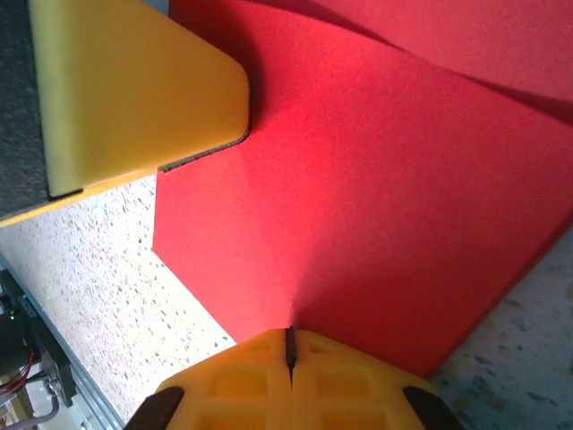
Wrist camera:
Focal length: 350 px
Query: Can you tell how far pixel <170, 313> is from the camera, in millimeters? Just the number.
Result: 144
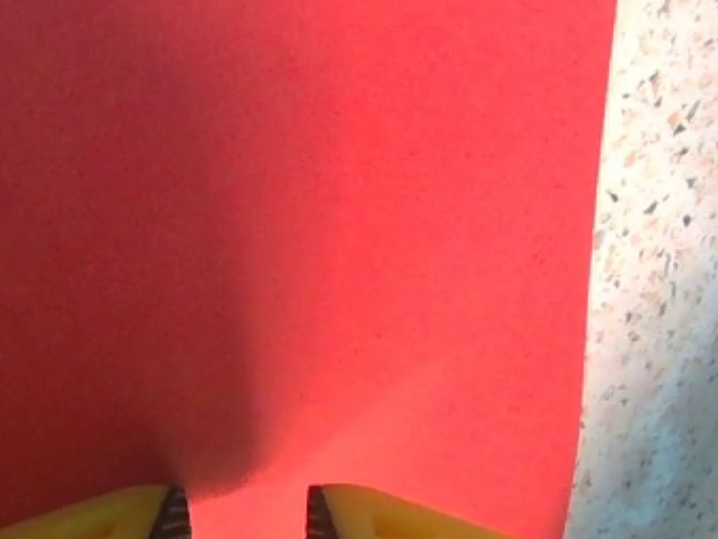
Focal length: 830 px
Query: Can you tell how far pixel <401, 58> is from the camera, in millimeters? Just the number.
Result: 90
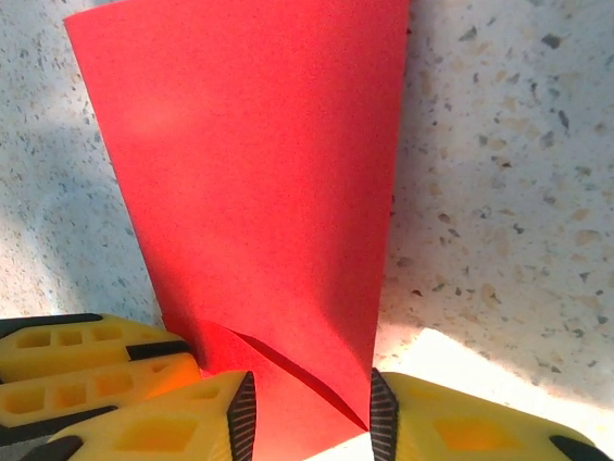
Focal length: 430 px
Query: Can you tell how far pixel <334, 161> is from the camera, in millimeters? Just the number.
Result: 101
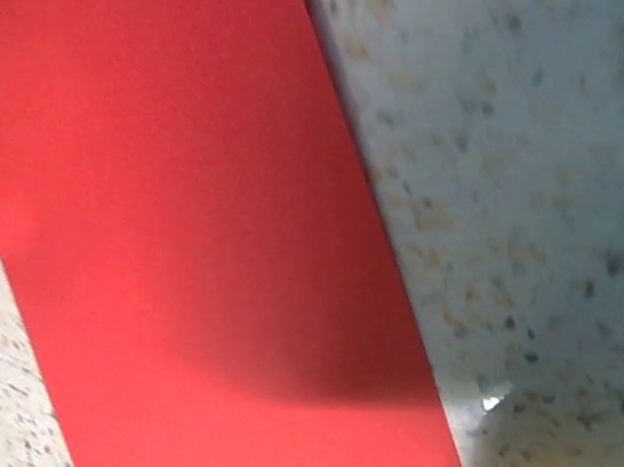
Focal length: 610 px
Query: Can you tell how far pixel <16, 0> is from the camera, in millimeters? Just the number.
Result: 117
